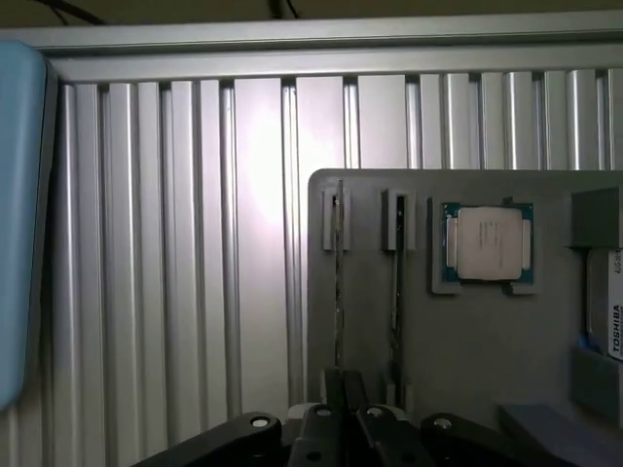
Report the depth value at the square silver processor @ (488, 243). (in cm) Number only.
22.1
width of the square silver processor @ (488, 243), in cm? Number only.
4.8
